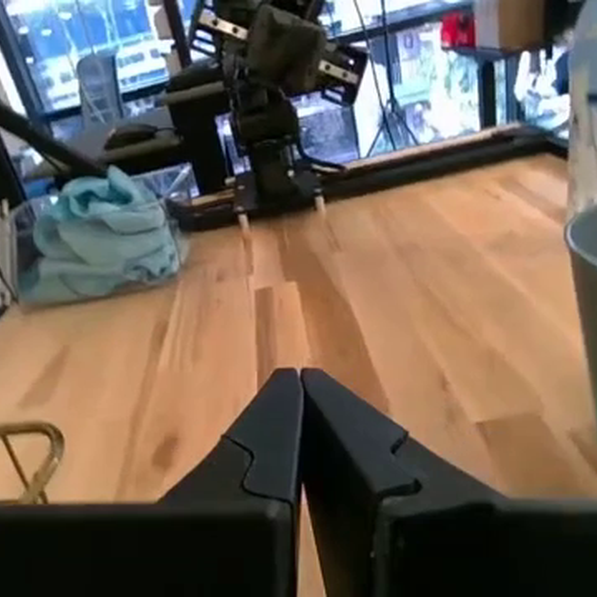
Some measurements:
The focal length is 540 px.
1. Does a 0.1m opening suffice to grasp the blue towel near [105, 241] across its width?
No
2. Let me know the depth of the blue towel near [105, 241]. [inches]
23.5in
